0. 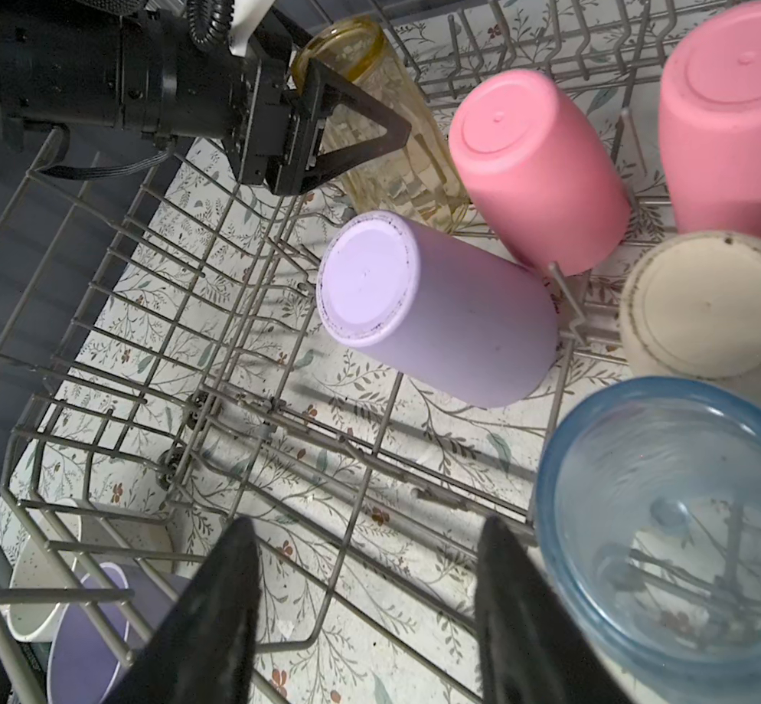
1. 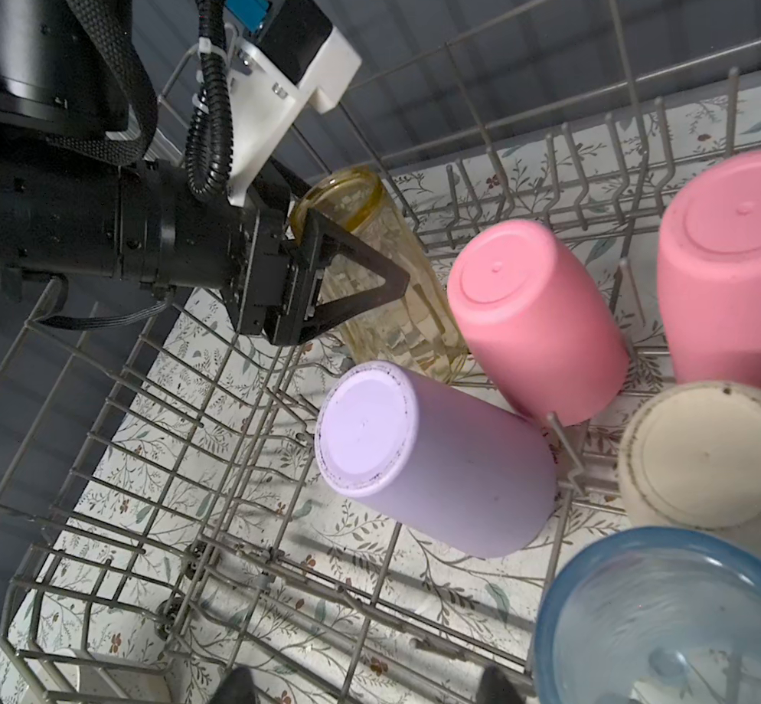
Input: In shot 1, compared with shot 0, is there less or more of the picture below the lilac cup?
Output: less
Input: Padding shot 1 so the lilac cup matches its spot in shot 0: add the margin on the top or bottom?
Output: bottom
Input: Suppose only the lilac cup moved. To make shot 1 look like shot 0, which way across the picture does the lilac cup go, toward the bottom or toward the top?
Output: toward the top
